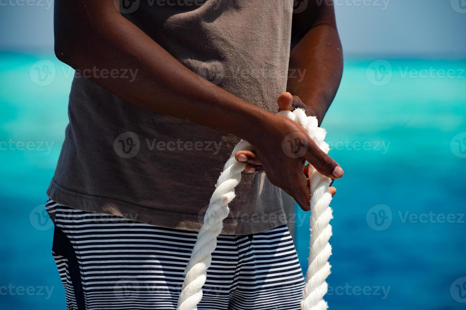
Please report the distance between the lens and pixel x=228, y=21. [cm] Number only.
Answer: 94.6
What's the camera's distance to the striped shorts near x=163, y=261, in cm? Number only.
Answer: 95.3
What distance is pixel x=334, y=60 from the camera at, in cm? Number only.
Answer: 112.7
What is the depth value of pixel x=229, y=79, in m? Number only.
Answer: 0.950
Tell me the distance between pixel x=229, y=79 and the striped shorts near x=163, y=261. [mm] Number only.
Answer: 284
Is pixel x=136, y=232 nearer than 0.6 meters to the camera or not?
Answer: no
